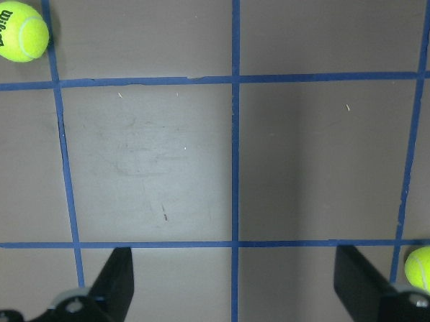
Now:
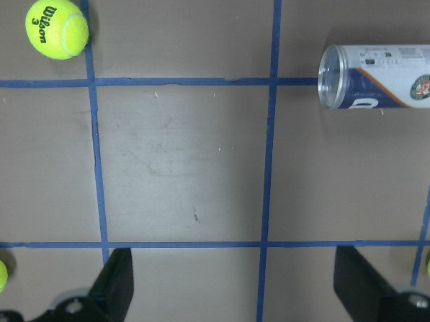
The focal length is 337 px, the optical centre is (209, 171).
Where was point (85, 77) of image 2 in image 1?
[50, 79]
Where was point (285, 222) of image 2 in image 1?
[255, 221]
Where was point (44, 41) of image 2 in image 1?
[2, 44]
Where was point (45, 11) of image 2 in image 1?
[1, 15]
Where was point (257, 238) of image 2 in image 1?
[228, 237]
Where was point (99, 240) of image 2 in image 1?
[71, 240]
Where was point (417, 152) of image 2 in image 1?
[388, 148]
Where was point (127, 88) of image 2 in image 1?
[90, 89]
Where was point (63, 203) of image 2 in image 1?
[34, 203]
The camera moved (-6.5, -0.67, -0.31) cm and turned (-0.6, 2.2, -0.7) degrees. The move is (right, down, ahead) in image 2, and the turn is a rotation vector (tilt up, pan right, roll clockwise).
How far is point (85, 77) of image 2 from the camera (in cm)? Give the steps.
Match in image 1: (50, 79)
Lens distortion: small
Without the rotation = (50, 79) rotated by (0.6, -2.2, 0.7) degrees = (35, 71)
Disparity in x = 35 − 85 = -50 px
Pixels from centre = 35 − 209 = -174 px
Depth = (focal length × move right − pixels from centre × move ahead) ÷ disparity = (337 × (-6.5) − (-174) × (-0.31)) ÷ (-50) = (-2190.5 − 53.94) ÷ (-50) = -2244.44 ÷ (-50) = 44.9 cm
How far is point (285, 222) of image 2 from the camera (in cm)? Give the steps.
Match in image 1: (255, 221)
Lens distortion: small
Without the rotation = (255, 221) rotated by (0.6, -2.2, 0.7) degrees = (241, 218)
Disparity in x = 241 − 285 = -44 px
Pixels from centre = 241 − 209 = 32 px
Depth = (focal length × move right − pixels from centre × move ahead) ÷ disparity = (337 × (-6.5) − 32 × (-0.31)) ÷ (-44) = (-2190.5 − (-9.92)) ÷ (-44) = -2180.58 ÷ (-44) = 49.6 cm
